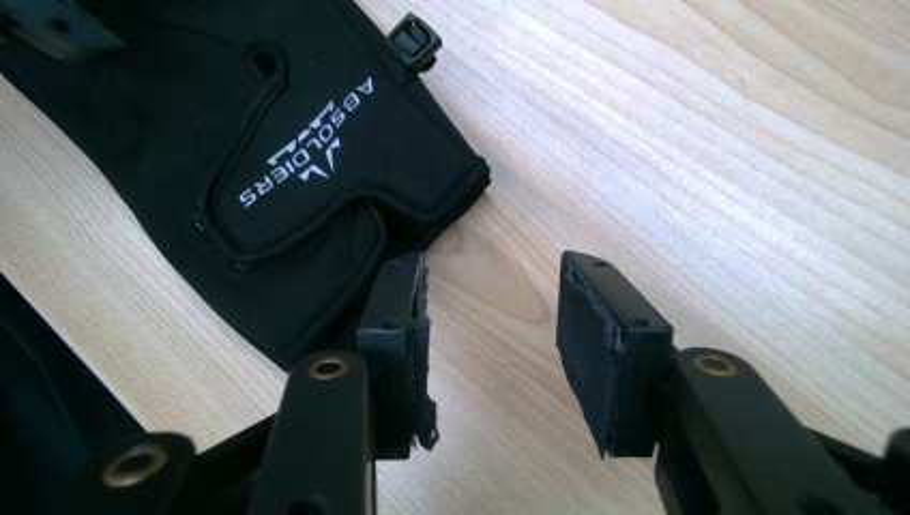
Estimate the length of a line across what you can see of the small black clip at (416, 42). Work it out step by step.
True span ~ 1.3 cm
Endpoints: (399, 60), (430, 30)
Span in pixels = sqrt((430 - 399)**2 + (60 - 30)**2) = 43 px
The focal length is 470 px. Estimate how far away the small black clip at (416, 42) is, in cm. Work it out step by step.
Distance from the camera = focal length * true span / span in pixels = 470 * 1.3 / 43 = 14.2 cm
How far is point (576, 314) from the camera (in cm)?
9.2
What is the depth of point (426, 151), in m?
0.132
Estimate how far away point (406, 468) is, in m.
0.148
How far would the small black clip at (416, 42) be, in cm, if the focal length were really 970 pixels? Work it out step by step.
Distance from the camera = focal length * true span / span in pixels = 970 * 1.3 / 43 = 29.3 cm
